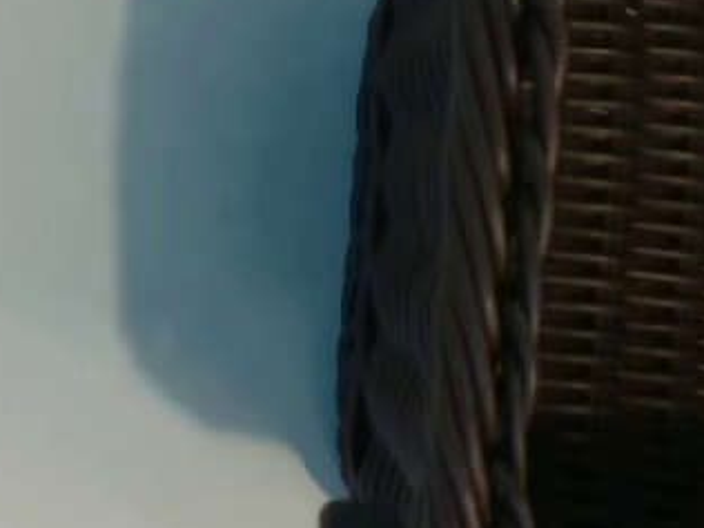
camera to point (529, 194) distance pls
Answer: It's 18.4 centimetres away.
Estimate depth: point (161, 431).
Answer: Somewhere near 26.8 centimetres.
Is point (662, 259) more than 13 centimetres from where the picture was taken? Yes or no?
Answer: yes
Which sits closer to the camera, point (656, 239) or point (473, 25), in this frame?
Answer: Point (473, 25), it seems.
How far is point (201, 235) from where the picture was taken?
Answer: 27.0 centimetres from the camera.
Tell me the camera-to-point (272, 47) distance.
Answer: It's about 27.6 centimetres away.
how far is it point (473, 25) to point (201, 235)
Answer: Around 10.5 centimetres, point to point.
